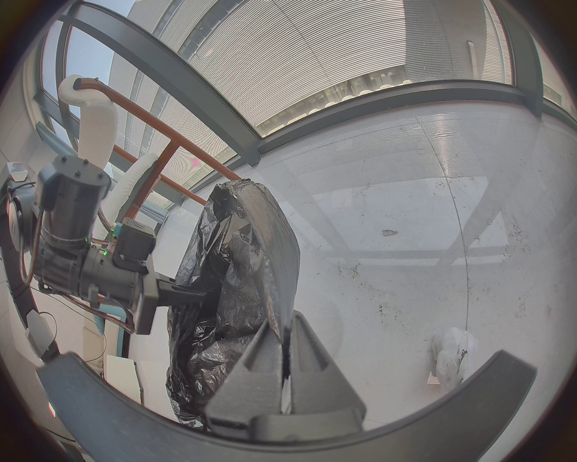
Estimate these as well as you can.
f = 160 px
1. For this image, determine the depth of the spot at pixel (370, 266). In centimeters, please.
30.6 centimeters
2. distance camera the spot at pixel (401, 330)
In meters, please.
0.216 meters
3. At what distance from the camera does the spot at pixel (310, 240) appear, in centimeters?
42.6 centimeters
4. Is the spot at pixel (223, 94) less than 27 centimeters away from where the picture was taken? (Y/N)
N
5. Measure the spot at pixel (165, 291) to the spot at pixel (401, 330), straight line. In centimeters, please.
37.1 centimeters
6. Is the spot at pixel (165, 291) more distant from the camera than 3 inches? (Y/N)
Y
